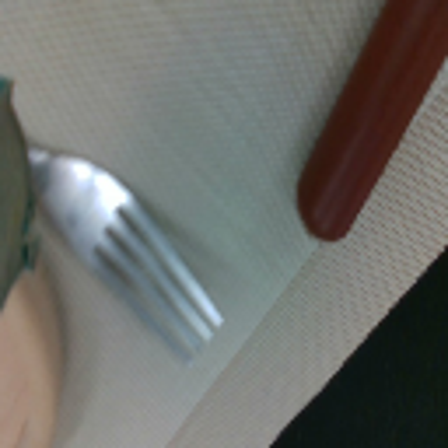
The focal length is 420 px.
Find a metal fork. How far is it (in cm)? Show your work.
Pixel: (106, 225)
Edges: (92, 266), (152, 218)
Apparent span = √((152 − 92)² + (266 − 218)²) = 77 px
True span ≈ 2.5 cm
Distance = focal length × true span ÷ apparent span = 420 × 2.5 ÷ 77 = 13.6 cm
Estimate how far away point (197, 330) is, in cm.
15.3
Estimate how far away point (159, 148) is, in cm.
12.2
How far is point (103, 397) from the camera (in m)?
0.17
